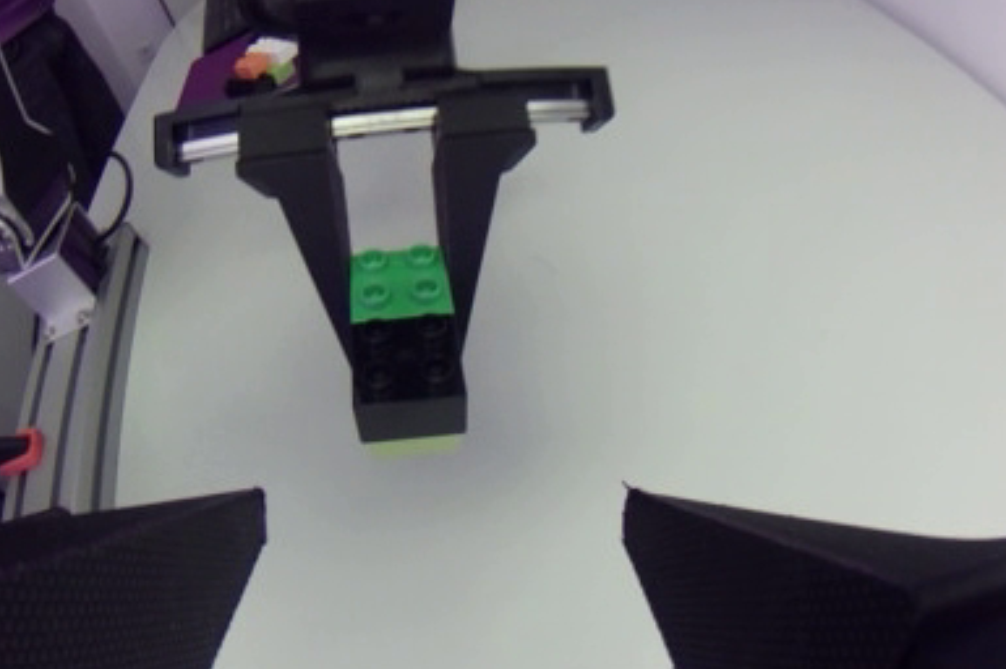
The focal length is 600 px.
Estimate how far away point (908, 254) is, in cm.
31.3
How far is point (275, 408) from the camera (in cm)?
35.4
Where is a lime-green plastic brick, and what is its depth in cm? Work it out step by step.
Pixel: (398, 278)
Opposite edges: (351, 287), (447, 278)
Apparent span = √((447 − 351)² + (287 − 278)²) = 96 px
Actual span ≈ 3.0 cm
Distance = focal length × actual span ÷ apparent span = 600 × 3.0 ÷ 96 = 18.8 cm
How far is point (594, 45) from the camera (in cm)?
52.8
